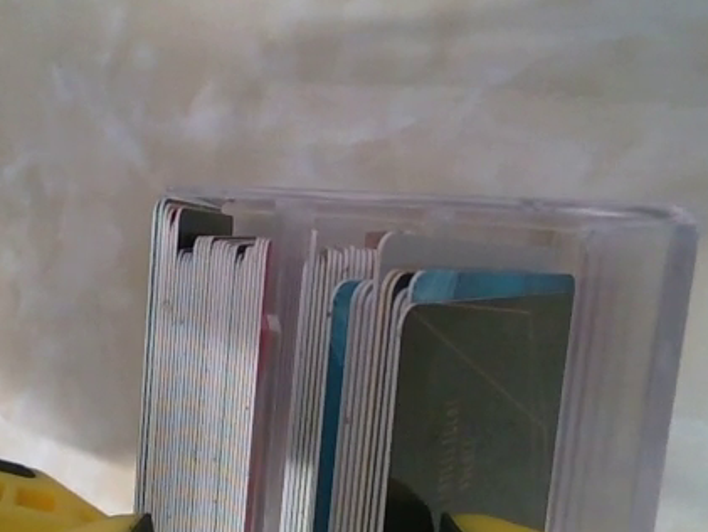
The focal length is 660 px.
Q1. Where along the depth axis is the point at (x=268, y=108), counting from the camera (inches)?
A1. about 7.2 inches

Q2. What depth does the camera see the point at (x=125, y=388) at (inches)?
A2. about 8.0 inches

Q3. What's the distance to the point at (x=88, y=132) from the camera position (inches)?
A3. about 8.2 inches

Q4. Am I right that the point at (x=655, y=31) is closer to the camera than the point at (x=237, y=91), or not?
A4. yes

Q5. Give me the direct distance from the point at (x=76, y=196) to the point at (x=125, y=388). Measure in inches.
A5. about 2.5 inches

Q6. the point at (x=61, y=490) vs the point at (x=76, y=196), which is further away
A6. the point at (x=76, y=196)

